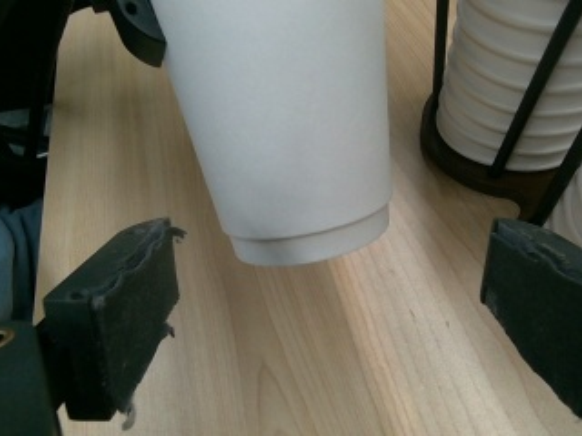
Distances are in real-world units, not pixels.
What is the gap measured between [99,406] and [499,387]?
17.1cm

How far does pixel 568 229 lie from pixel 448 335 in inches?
2.82

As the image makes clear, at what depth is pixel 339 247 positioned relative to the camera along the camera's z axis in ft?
0.437

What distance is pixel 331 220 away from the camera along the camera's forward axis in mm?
126

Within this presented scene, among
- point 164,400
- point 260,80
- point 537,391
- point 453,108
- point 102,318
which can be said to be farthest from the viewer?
point 453,108

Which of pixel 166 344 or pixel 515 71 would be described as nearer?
pixel 515 71

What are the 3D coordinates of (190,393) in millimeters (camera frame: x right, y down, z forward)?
(-50, 87, 196)

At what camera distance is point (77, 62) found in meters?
0.384

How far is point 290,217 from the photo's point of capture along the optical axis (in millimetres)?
125

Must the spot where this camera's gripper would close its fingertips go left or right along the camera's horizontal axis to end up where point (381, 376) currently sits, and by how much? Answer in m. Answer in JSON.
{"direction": "right", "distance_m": 0.032}

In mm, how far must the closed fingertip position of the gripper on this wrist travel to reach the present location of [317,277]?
110

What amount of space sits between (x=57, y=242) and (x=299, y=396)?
0.620ft

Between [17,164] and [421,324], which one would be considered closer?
[421,324]

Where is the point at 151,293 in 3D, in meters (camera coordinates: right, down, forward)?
(-0.029, 0.016, 0.082)

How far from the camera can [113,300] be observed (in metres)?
0.068

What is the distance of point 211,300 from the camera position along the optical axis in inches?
8.73

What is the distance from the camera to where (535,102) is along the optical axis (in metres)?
0.175

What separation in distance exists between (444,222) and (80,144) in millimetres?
278

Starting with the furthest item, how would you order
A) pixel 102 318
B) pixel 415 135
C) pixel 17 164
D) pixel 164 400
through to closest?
pixel 17 164
pixel 415 135
pixel 164 400
pixel 102 318

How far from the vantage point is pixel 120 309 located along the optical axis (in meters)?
0.070

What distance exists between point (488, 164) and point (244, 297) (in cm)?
15.7

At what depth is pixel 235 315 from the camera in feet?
0.705

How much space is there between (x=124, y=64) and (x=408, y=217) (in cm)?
29.9

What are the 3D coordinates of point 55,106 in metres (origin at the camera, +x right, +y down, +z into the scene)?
(-0.208, -0.099, 0.351)

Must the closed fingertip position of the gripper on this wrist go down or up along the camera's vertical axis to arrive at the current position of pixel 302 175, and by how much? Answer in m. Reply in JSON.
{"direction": "up", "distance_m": 0.019}

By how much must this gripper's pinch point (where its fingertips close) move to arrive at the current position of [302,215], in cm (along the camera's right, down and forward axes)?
(-0.7, -0.7, 1.2)

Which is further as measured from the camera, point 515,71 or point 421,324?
point 421,324
